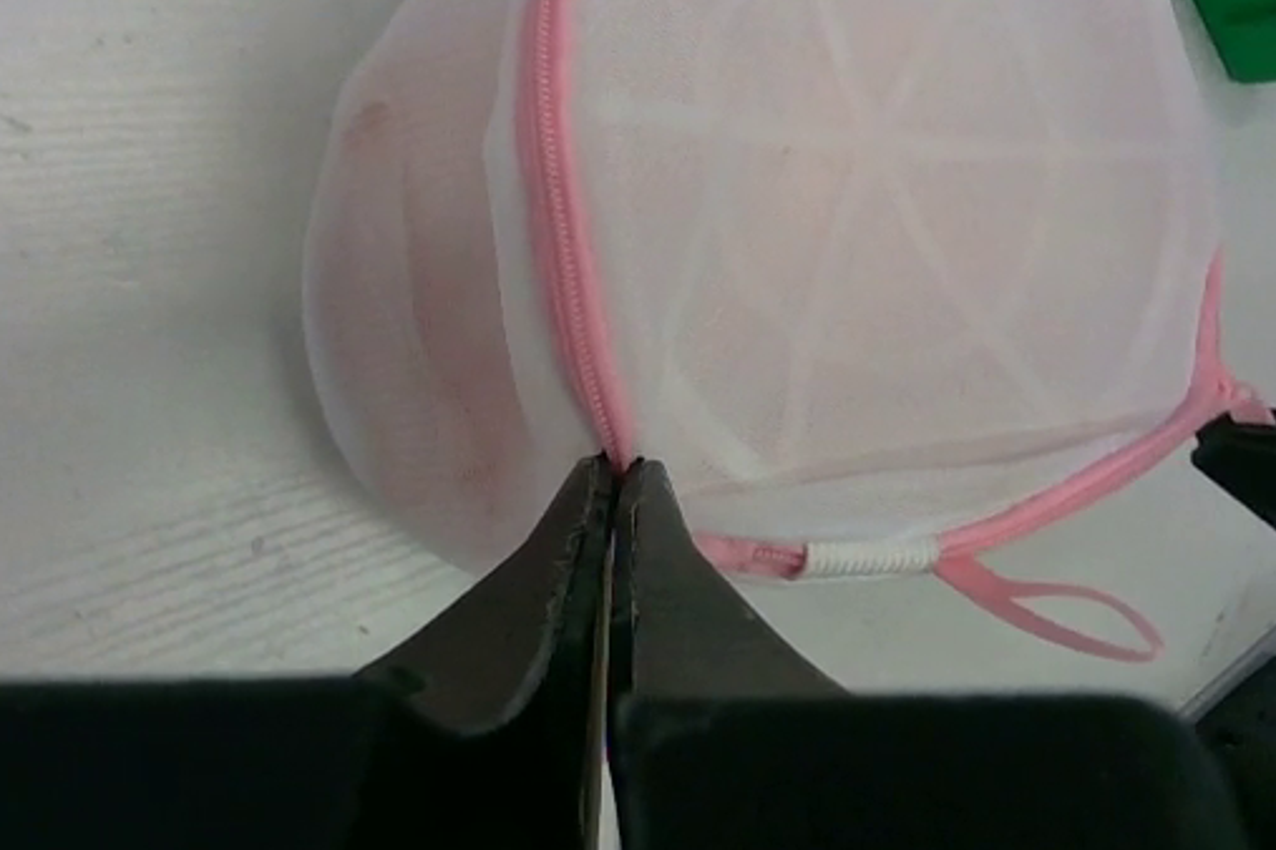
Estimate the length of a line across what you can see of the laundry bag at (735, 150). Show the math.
Real span ≈ 20.1 cm
Opposite edges: (342, 93), (1216, 220)
Span in the image = sqrt((1216 - 342)^2 + (220 - 93)^2) = 883 px
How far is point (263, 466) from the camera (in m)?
0.23
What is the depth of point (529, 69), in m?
0.14
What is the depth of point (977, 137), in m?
0.19
